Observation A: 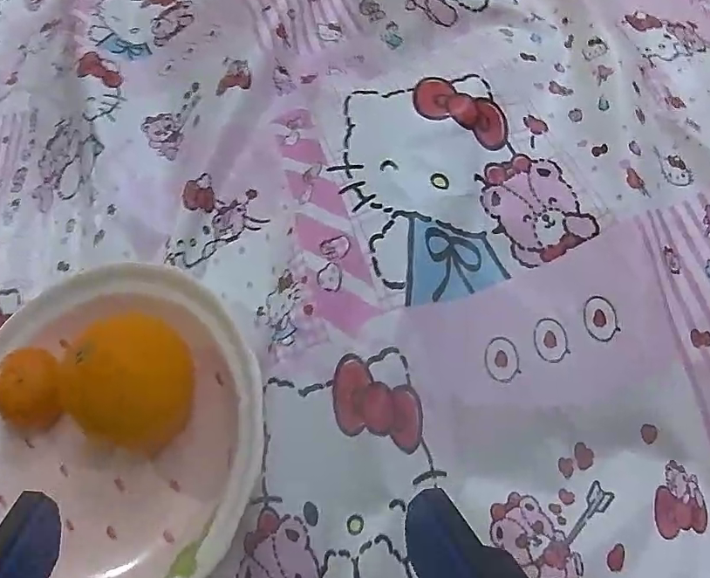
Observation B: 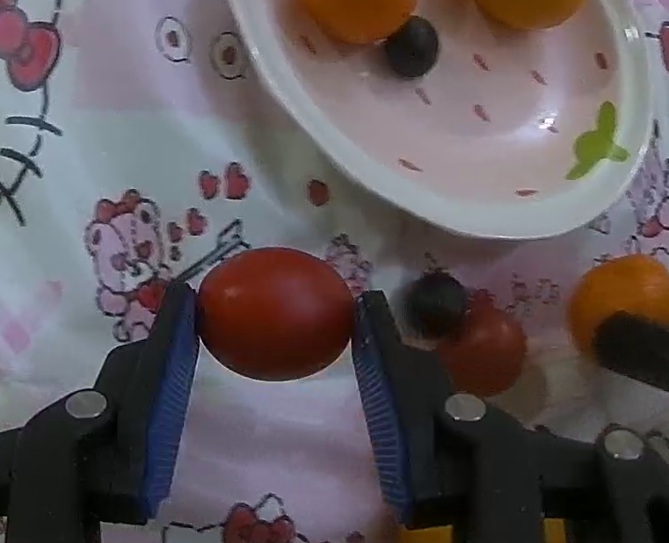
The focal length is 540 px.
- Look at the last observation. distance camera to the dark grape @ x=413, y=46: 19.0 centimetres
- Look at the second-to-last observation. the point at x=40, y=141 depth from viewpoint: 37.2 centimetres
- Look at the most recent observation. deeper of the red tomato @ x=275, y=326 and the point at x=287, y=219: The point at x=287, y=219
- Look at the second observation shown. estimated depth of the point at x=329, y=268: 12.4 centimetres
